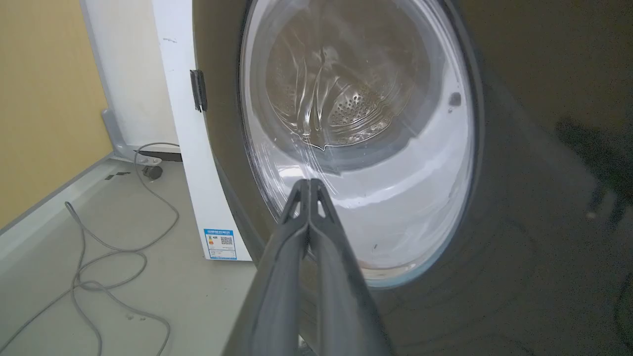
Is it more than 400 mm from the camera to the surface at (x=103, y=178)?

Yes.

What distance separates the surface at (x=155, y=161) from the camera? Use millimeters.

964 mm.

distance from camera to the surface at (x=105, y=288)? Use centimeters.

57.1 cm.

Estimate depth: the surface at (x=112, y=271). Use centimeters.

60.9 cm.

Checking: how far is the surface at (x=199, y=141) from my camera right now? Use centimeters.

44.6 cm.

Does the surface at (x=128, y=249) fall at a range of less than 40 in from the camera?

Yes.

